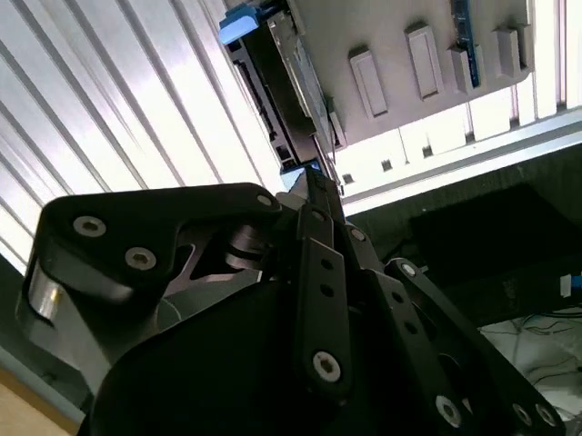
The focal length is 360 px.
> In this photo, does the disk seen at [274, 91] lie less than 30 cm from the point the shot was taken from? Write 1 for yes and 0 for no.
1
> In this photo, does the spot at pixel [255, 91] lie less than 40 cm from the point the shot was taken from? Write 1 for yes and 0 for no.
1
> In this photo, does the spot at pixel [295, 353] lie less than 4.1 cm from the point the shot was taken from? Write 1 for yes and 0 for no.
0
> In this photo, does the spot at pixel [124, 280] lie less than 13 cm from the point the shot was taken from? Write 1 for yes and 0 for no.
1
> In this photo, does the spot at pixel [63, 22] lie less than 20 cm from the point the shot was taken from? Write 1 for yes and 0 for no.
0
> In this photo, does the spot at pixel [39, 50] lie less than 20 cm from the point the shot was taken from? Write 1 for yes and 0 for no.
0
